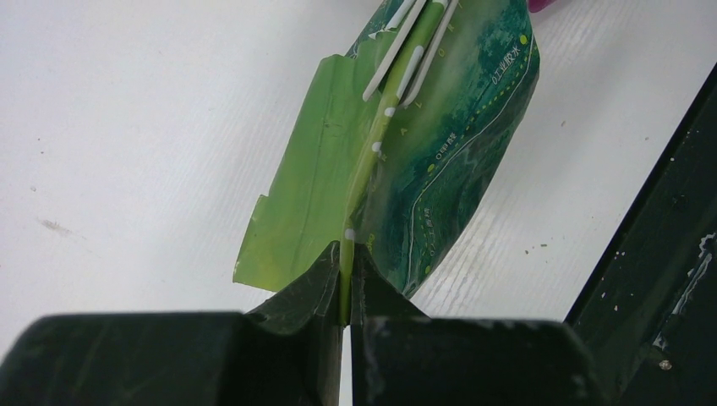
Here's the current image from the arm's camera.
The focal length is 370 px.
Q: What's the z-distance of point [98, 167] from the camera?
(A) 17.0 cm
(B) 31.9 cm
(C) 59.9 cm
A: B
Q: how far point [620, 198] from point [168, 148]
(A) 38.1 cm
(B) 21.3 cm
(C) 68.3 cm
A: A
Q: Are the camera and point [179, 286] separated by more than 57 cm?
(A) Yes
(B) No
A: B
